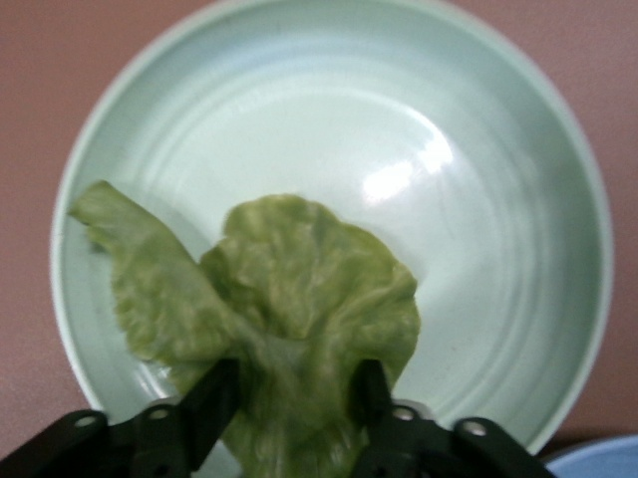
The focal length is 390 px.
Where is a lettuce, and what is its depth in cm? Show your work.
Position in the image: (300, 294)
Edges: (169, 375), (337, 219)
Size in the image = sqrt((337 - 169)^2 + (375 - 219)^2) = 229 px
Physical size: about 8.6 cm
Depth = focal length * physical size / size in the image = 390 * 8.6 / 229 = 14.6 cm
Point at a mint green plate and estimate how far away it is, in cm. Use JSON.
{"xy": [391, 112], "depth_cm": 16.9}
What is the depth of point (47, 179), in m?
0.164
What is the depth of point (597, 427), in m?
0.161
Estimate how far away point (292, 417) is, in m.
0.136
